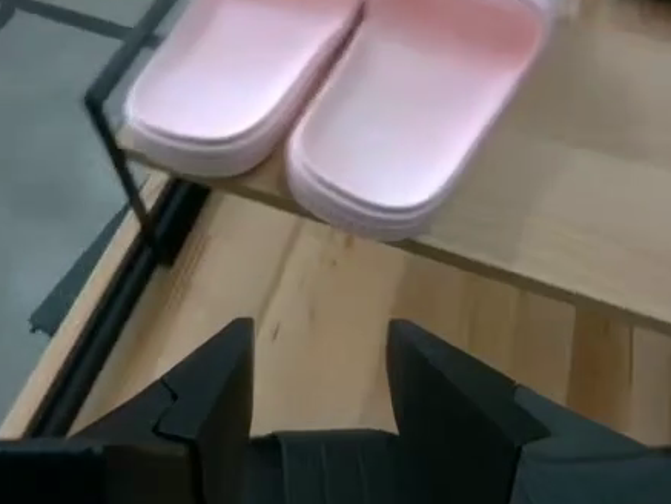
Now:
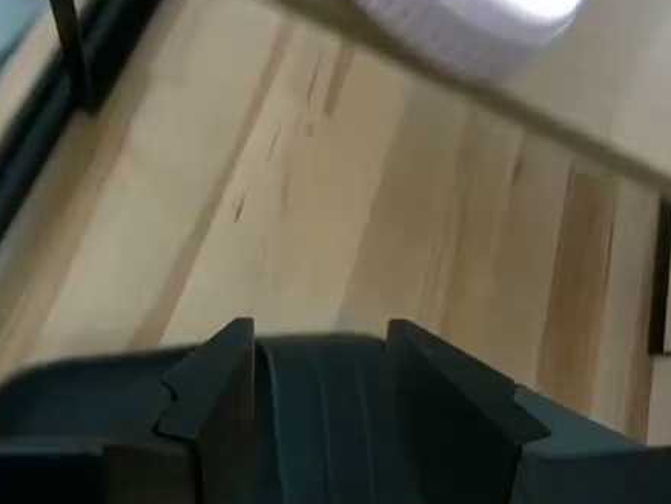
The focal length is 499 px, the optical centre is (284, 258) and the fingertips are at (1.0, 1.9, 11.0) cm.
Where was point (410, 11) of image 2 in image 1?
[325, 207]
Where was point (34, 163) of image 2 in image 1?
[131, 300]
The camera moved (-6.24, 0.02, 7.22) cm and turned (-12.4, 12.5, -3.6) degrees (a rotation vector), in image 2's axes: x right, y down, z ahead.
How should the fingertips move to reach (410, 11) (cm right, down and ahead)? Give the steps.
In image 1: (325, 207)
Lens distortion: small
Without the rotation = (325, 207) rotated by (12.4, -12.5, 3.6) degrees = (221, 92)
Disparity in x = 221 - 410 = -189 px
Pixels from centre = 221 - 284 = -63 px
Depth = (focal length · move right - pixels from centre · move ahead) / disparity = (499 · (-6.24) - (-63) · 7.22) / (-189) = (-3113.76 - (-454.86)) / (-189) = -2658.9 / (-189) = 14.1 cm
Right of the camera = (x - centre x) · depth / focal length = (410 - 284) · 14.1 / 499 = 3.6 cm
Down from the camera = (y - centre y) · depth / focal length = (11 - 258) · 14.1 / 499 = -7.0 cm
Offset = (right, down, depth) - fingertips = (3.6, -7.0, 14.1) - (1.0, 1.9, 11.0) = (2.6, -8.9, 3.1) cm
Would the fingertips close on that exact spot? no
